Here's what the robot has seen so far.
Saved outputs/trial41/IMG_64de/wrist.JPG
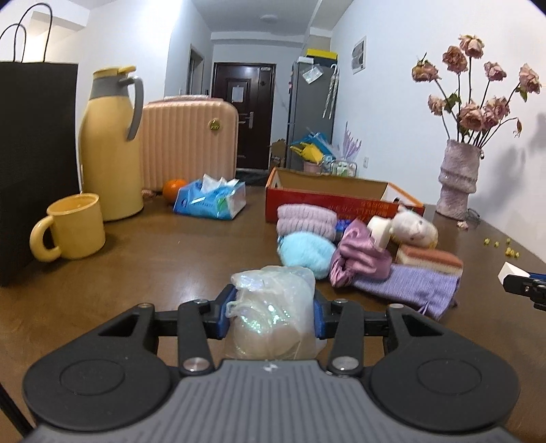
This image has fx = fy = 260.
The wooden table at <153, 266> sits 32 cm from the camera.
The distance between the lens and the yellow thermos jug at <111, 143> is 39 cm.
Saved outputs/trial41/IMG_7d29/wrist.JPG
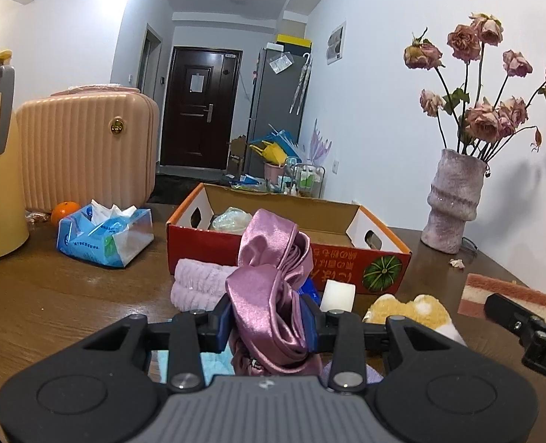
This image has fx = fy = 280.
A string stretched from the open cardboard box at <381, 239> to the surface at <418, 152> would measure 80 cm.
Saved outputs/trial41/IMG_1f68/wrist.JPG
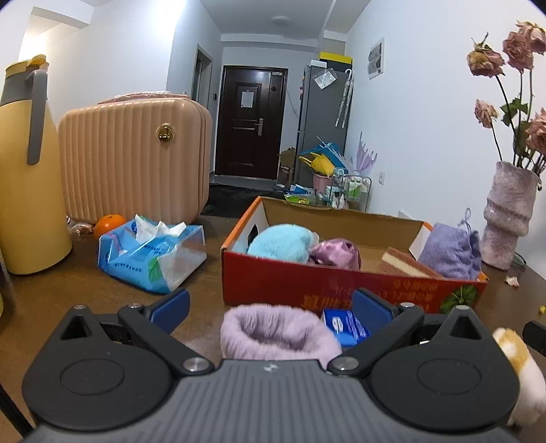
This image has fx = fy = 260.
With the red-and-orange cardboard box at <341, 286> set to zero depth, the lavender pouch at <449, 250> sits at 4 cm.
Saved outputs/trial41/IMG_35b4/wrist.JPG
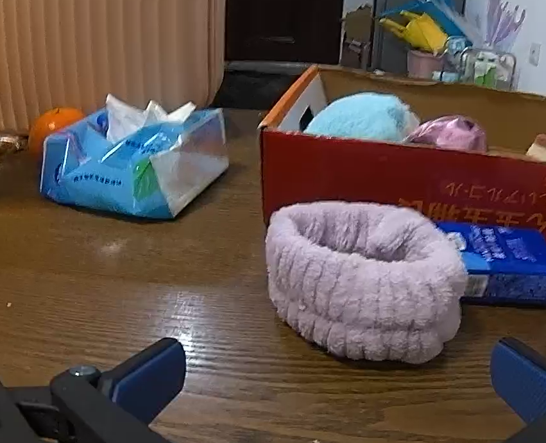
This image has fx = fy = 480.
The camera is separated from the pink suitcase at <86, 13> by 41 cm.
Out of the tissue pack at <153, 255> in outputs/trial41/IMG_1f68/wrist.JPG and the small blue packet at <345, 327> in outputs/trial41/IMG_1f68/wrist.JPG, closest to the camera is the small blue packet.
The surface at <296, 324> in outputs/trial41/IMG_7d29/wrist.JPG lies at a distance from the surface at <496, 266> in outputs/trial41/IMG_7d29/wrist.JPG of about 74 cm.
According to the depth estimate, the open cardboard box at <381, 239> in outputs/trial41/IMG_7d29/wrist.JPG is 44 cm from the camera.
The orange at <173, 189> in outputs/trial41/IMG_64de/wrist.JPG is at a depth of 54 cm.
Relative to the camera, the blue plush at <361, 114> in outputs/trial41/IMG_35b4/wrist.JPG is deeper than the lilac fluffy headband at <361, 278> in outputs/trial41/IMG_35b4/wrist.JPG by 11 cm.
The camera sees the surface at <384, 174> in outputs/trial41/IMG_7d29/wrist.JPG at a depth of 130 cm.
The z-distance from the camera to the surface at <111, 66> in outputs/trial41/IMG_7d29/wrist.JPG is 200 cm.
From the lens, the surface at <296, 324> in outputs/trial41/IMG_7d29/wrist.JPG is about 12 cm away.
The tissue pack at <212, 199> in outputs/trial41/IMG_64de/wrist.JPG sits 49 cm from the camera.
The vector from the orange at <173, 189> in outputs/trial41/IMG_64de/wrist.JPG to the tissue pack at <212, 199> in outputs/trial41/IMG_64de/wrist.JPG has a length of 12 cm.
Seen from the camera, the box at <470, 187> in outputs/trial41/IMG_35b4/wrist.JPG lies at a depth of 28 cm.
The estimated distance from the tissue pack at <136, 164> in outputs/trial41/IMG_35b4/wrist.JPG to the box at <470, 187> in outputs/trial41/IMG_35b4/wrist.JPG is 23 cm.
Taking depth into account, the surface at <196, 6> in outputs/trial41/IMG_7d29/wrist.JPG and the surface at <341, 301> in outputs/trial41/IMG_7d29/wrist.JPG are 461 cm apart.
